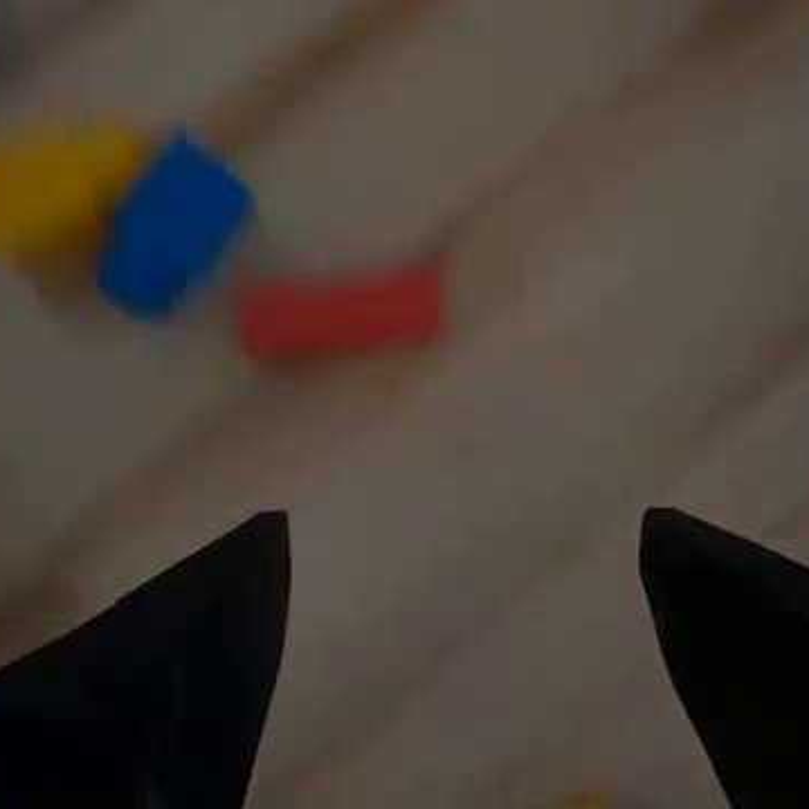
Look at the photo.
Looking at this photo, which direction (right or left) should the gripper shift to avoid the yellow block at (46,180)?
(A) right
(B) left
A
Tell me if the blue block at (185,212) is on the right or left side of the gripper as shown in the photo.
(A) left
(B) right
A
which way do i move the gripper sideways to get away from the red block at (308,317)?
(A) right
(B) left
A
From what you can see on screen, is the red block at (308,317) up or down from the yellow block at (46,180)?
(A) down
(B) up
A
